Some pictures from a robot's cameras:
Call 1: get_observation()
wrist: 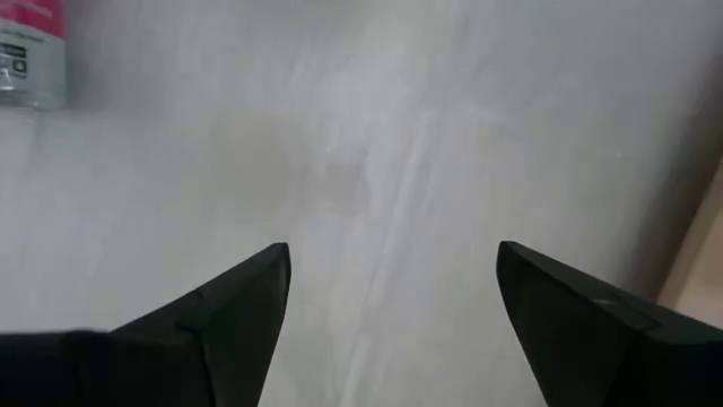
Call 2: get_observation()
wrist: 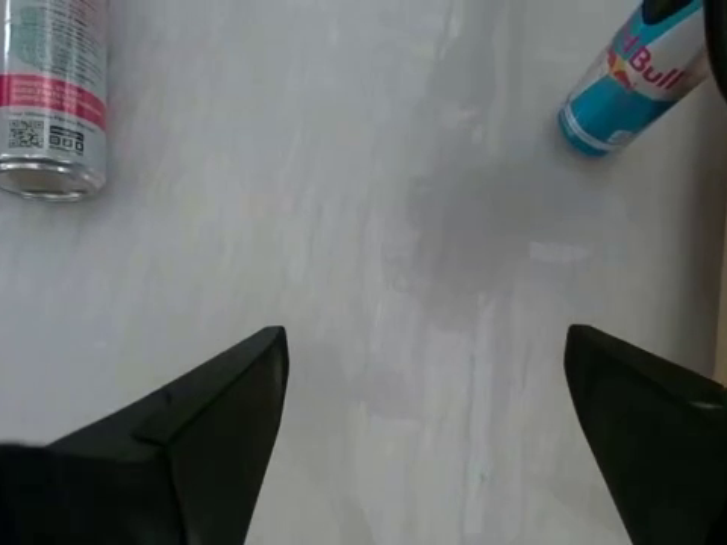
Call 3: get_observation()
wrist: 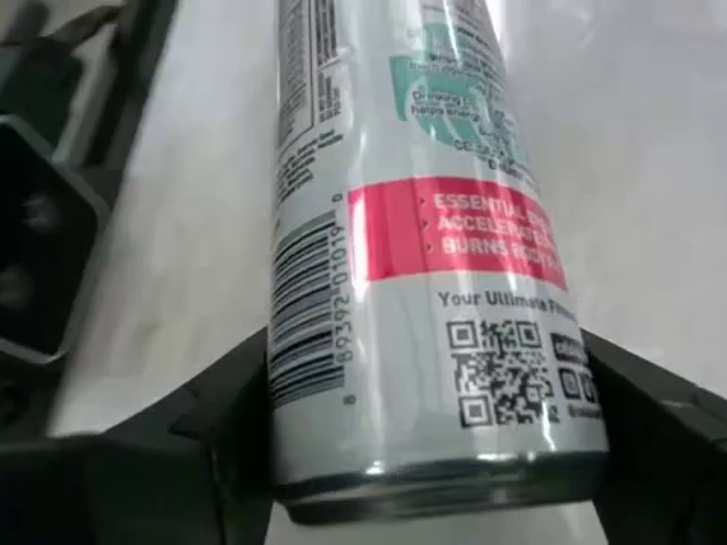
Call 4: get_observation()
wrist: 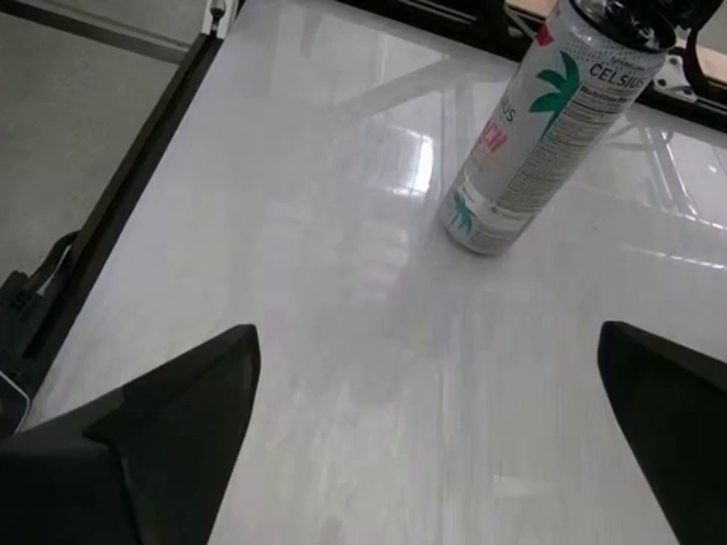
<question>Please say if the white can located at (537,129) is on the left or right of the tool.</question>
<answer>right</answer>
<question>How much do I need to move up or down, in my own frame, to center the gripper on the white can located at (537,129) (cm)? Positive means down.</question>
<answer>-3.7</answer>
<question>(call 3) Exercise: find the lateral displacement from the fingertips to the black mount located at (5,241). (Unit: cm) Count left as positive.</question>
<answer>8.6</answer>
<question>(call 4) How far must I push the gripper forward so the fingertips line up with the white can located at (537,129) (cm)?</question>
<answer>15.9</answer>
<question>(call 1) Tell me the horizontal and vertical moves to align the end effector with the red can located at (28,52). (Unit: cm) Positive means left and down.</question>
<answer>14.0, -6.1</answer>
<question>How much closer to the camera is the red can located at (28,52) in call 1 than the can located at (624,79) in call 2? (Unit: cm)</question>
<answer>12.5</answer>
